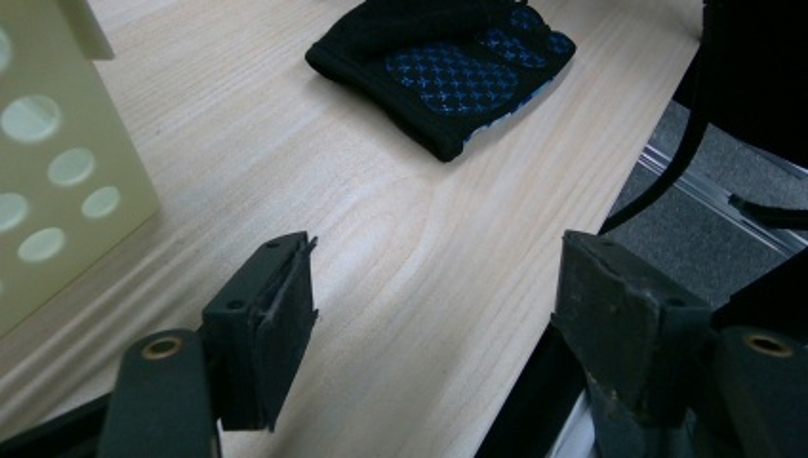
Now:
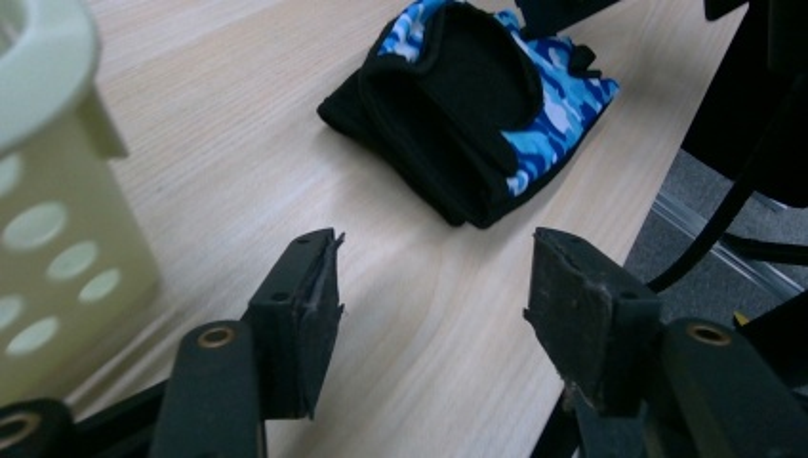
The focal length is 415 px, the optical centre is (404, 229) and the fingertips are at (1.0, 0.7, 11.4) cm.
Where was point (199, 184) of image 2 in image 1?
[195, 126]
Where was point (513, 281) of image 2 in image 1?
[505, 211]
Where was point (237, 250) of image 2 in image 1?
[232, 186]
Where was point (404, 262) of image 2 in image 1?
[396, 193]
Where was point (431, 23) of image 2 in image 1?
out of view
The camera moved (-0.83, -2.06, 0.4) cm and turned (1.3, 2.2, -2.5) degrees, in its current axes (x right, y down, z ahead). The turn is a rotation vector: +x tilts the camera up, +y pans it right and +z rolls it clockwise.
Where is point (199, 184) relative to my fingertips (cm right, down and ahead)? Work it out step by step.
In image 1: (195, 126)
Lens distortion: small
Without the rotation = (195, 126) rotated by (-1.3, -2.2, 2.5) degrees = (180, 124)
Parallax in y = 124 - 184 = -60 px
Pixels from centre = 124 - 229 = -105 px
Depth = (focal length · move down - pixels from centre · move ahead) / parallax = (415 · (-2.06) - (-105) · 0.4) / (-60) = (-854.9 - (-42)) / (-60) = -812.9 / (-60) = 13.5 cm
Right of the camera = (x - centre x) · depth / focal length = (199 - 404) · 13.5 / 415 = -6.7 cm
Down from the camera = (y - centre y) · depth / focal length = (184 - 229) · 13.5 / 415 = -1.5 cm
From the fingertips = (right, down, depth) - fingertips = (-6.7, -1.5, 13.5) - (1.0, 0.7, 11.4) = (-7.7, -2.2, 2.1) cm
If I closed now, would that point be between the fingertips? no
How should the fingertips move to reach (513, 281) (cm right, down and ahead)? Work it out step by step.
In image 1: (505, 211)
Lens distortion: small
Without the rotation = (505, 211) rotated by (-1.3, -2.2, 2.5) degrees = (489, 225)
Parallax in y = 225 - 281 = -56 px
Pixels from centre = 225 - 229 = -4 px
Depth = (focal length · move down - pixels from centre · move ahead) / parallax = (415 · (-2.06) - (-4) · 0.4) / (-56) = (-854.9 - (-1.6)) / (-56) = -853.3 / (-56) = 15.2 cm
Right of the camera = (x - centre x) · depth / focal length = (513 - 404) · 15.2 / 415 = 4.0 cm
Down from the camera = (y - centre y) · depth / focal length = (281 - 229) · 15.2 / 415 = 1.9 cm
From the fingertips = (right, down, depth) - fingertips = (4.0, 1.9, 15.2) - (1.0, 0.7, 11.4) = (3.0, 1.2, 3.8) cm
If I closed now, would that point be between the fingertips? no
